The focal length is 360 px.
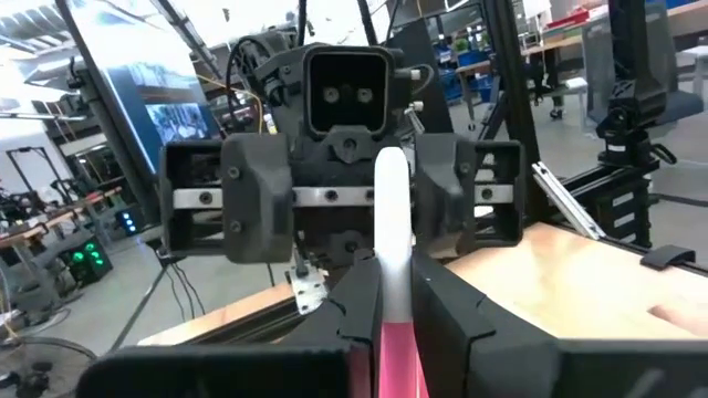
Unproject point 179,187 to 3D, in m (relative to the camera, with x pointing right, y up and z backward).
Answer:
(-0.089, 0.008, -0.180)

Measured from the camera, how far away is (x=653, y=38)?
2.152 m

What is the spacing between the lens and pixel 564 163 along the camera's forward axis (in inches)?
113.67

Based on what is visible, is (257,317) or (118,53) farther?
(118,53)

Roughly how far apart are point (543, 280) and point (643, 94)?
1.379ft

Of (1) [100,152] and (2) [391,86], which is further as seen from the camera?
(1) [100,152]

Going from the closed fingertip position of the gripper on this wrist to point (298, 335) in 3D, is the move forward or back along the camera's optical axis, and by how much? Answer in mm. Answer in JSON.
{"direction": "back", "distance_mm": 48}

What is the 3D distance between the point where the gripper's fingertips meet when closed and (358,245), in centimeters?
8.4

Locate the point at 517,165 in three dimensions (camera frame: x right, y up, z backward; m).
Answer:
(0.083, 0.019, -0.185)

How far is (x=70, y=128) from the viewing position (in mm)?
4457

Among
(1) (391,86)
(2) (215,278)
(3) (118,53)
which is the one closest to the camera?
(1) (391,86)

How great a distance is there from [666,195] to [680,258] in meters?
2.214

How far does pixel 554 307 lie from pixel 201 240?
1.325ft

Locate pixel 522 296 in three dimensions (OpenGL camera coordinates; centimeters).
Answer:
(21.1, -12.0, -45.4)

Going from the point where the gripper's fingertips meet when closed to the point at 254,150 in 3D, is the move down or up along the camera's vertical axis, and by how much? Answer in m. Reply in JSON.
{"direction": "up", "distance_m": 0.042}

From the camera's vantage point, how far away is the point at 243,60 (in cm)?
42.0

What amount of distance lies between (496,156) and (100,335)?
3.348m

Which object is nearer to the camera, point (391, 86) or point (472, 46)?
point (391, 86)

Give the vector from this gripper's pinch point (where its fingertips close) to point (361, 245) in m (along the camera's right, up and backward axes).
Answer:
(-0.008, -0.004, -0.083)

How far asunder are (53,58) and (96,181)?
1.530m

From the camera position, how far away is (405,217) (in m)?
0.099

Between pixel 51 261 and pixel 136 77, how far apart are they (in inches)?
150.26

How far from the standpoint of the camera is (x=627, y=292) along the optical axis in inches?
15.94

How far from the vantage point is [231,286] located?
2834 mm

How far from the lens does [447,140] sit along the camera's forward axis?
0.557 ft

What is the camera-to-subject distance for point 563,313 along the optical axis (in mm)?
406

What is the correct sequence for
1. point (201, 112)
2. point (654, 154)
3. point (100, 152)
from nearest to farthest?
point (654, 154) → point (201, 112) → point (100, 152)
